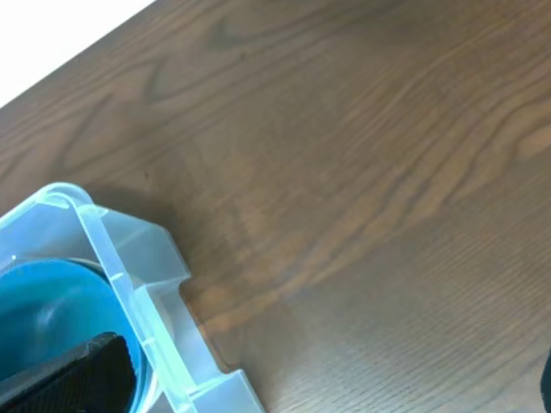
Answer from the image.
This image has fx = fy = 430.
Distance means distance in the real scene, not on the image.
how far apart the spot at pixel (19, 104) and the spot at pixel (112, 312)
11.3 in

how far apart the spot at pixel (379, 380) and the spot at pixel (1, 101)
20.4 in

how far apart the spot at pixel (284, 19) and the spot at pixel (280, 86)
2.8 in

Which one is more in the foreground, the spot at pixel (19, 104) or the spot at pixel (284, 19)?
the spot at pixel (284, 19)

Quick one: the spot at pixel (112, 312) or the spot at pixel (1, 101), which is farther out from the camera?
the spot at pixel (1, 101)

